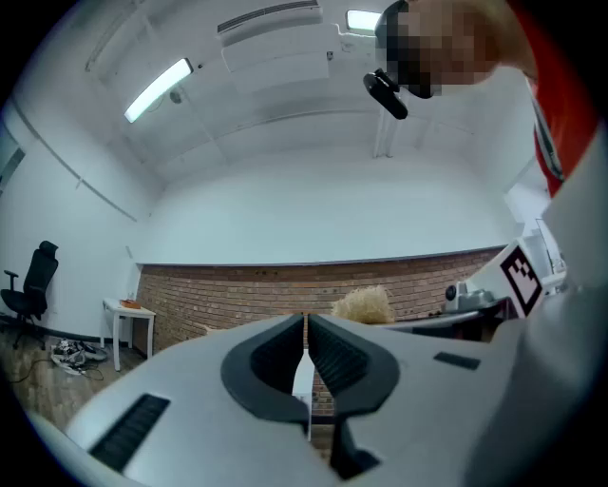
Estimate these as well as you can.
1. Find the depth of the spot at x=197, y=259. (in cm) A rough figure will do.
approximately 137 centimeters
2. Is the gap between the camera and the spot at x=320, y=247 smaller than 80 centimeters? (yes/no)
no
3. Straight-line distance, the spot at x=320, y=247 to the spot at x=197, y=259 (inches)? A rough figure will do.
approximately 53 inches
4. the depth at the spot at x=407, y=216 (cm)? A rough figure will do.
approximately 125 centimeters
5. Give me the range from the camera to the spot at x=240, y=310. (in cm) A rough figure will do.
approximately 122 centimeters
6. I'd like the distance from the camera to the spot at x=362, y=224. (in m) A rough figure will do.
approximately 1.27 meters
